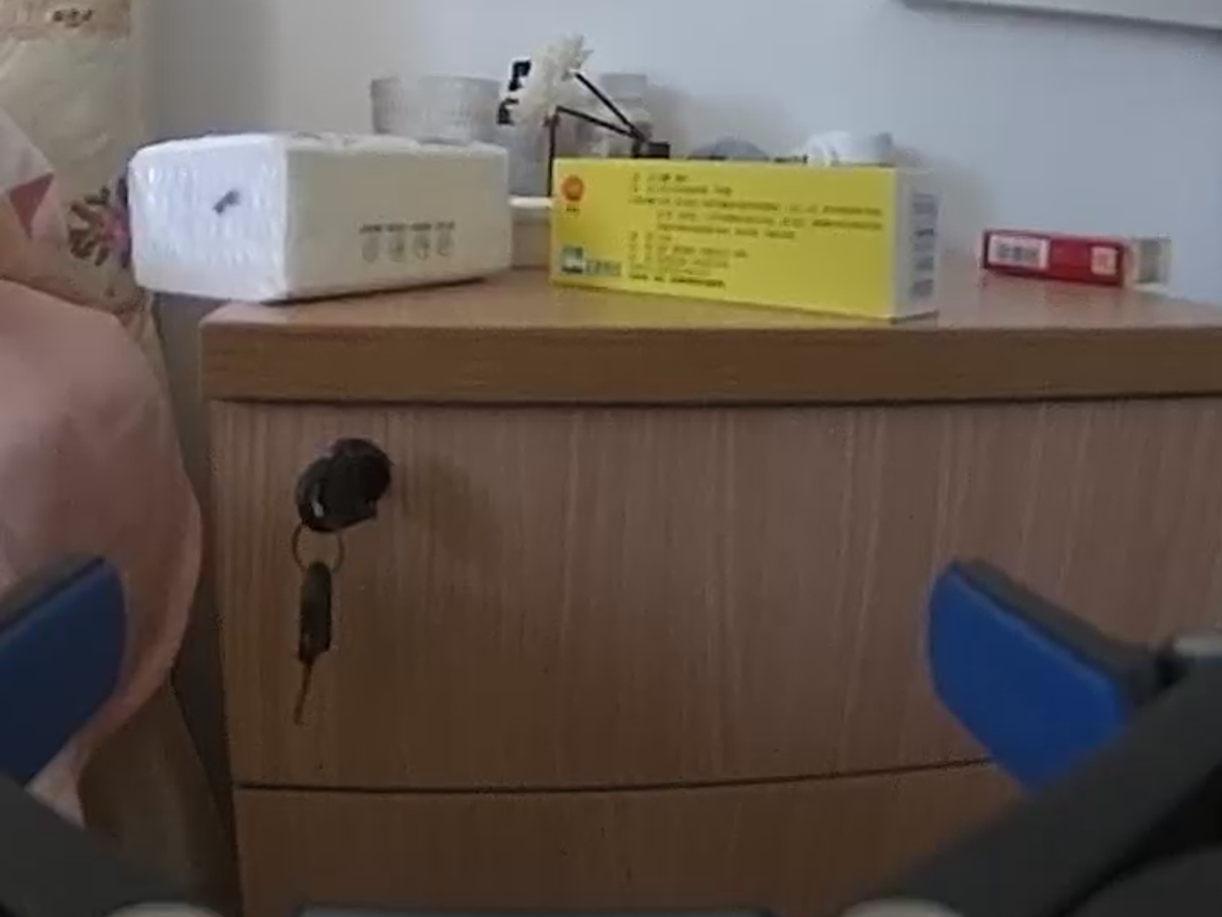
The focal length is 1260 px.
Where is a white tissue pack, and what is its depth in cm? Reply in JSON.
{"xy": [228, 214], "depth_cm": 43.9}
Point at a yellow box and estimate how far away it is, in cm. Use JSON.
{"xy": [793, 238], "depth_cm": 44.0}
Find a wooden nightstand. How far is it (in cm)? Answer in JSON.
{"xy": [623, 668], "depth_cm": 41.8}
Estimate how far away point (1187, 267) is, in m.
0.902
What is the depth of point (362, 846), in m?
0.415
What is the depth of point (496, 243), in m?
0.526
